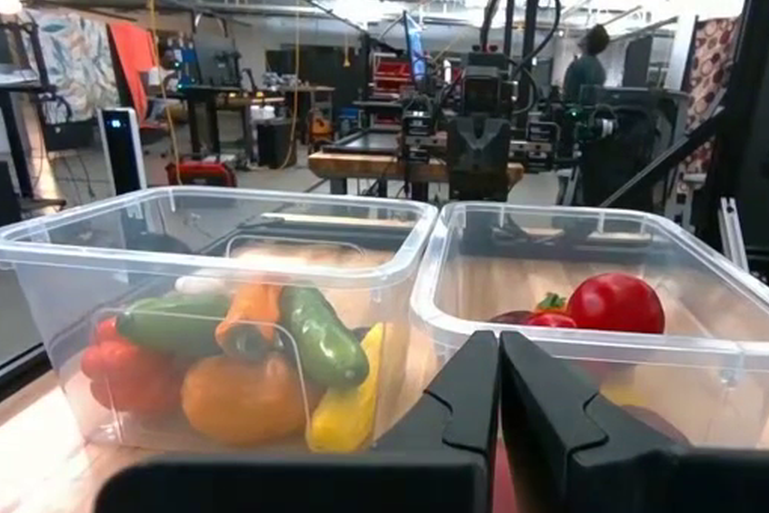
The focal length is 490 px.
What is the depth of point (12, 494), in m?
0.292
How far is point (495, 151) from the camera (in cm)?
56.2
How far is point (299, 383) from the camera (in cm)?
28.5
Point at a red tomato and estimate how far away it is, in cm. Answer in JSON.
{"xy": [612, 304], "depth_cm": 32.5}
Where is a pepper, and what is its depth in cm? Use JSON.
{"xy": [324, 343], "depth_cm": 27.2}
